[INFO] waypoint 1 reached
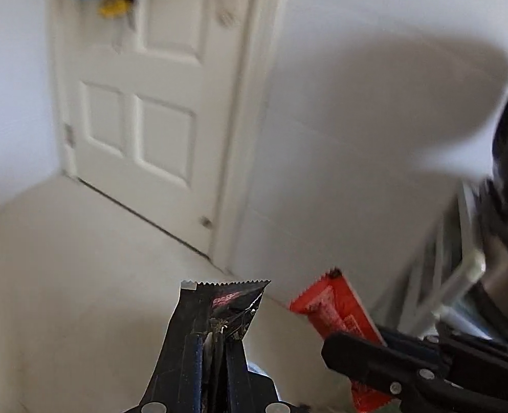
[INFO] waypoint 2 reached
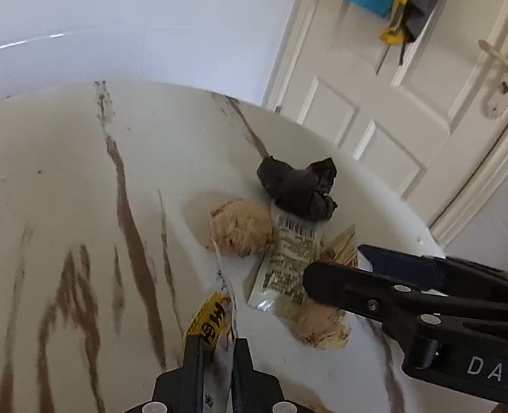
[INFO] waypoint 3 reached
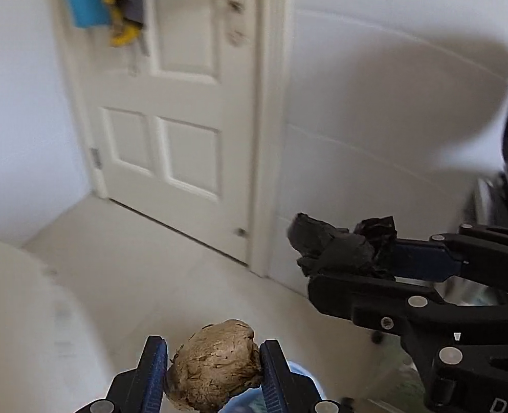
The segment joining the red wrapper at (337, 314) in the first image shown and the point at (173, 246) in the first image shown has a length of 40.4 inches.
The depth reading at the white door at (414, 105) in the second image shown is 34.0 inches.
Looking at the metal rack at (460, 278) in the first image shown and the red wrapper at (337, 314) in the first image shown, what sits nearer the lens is the red wrapper.
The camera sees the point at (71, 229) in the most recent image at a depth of 49.7 inches.
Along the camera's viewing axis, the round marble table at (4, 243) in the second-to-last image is 6.1 inches out.
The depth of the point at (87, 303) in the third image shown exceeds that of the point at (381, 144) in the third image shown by 11.2 inches.
